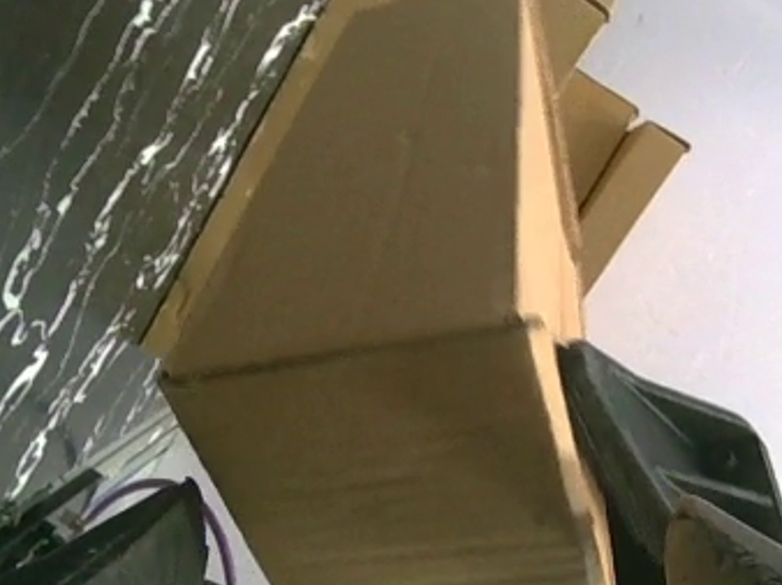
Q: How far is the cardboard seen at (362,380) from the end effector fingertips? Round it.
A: Something like 4 cm.
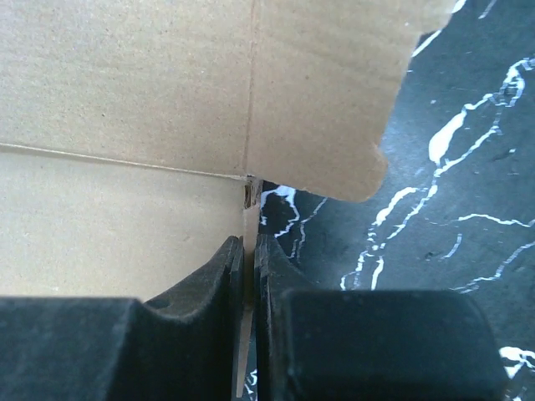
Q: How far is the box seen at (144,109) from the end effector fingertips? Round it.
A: Something like 9 cm.
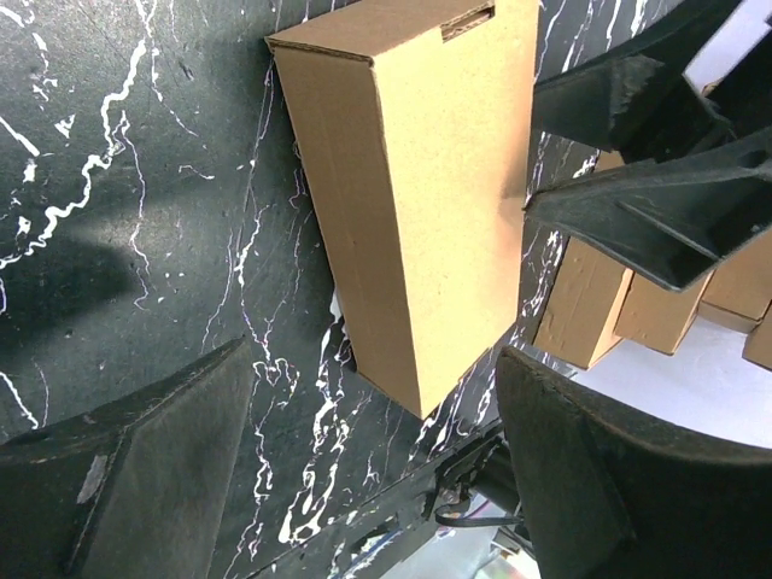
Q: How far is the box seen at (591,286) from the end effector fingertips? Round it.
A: Something like 40 cm.
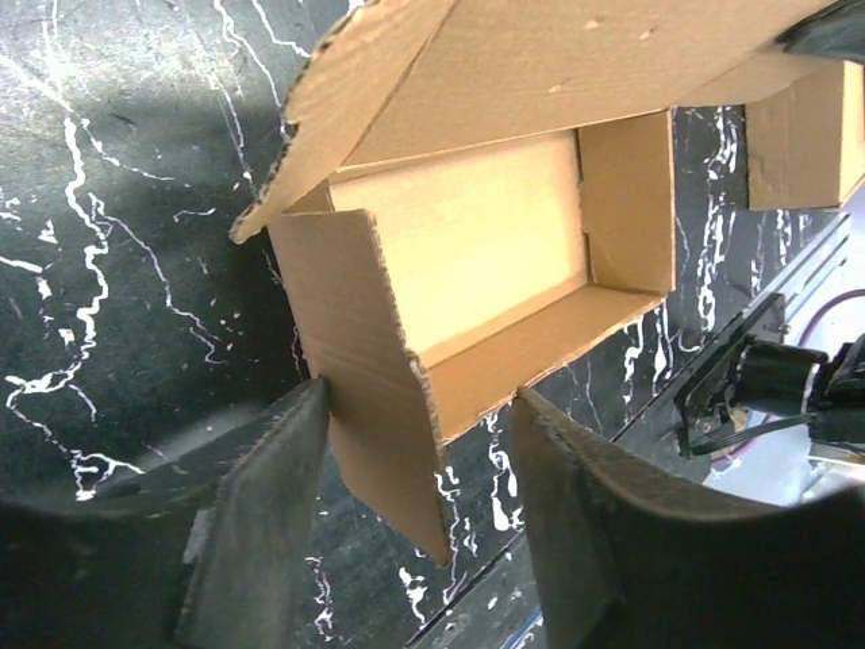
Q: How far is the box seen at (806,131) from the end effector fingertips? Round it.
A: Something like 41 cm.
